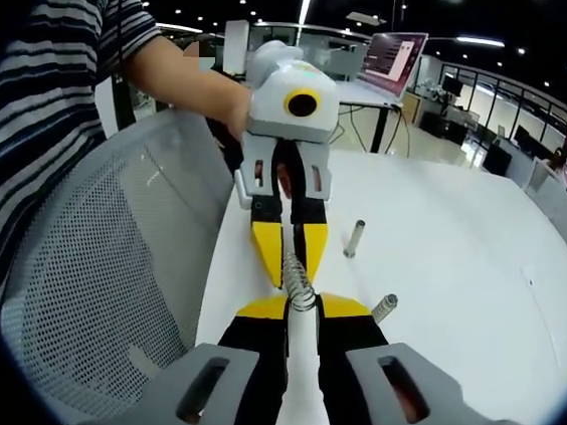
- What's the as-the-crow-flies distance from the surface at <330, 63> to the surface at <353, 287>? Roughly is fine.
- ~551 cm
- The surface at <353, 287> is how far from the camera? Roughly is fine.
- ~24 cm
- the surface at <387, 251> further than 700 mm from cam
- no
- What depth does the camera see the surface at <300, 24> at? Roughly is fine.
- ~368 cm
